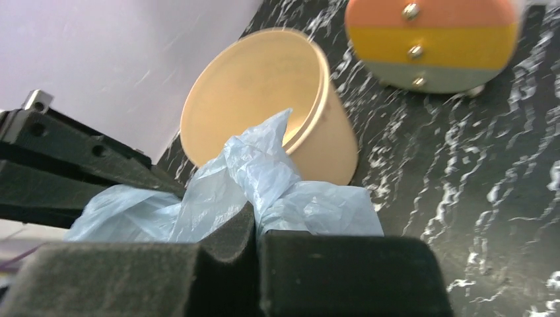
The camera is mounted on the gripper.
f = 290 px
<question>Need depth of pixel <482, 70> from the camera. Report lengths in centimetres. Leave out the unit.</question>
<answer>41.2</answer>
<question>Find out if pixel <290, 275> is farther than 2 cm from the camera</question>
<answer>Yes</answer>
<question>For this image, determine the depth of pixel <537, 303>. Report lengths in centimetres. Leave out the unit.</question>
<answer>36.0</answer>
<question>How far apart, point to point, are pixel <290, 275> and pixel <208, 36> in centimetres? Leave out the unit.</question>
<answer>96.0</answer>
<question>Pick the nearer of pixel <137, 142> and pixel <302, 86>.</question>
<answer>pixel <302, 86></answer>
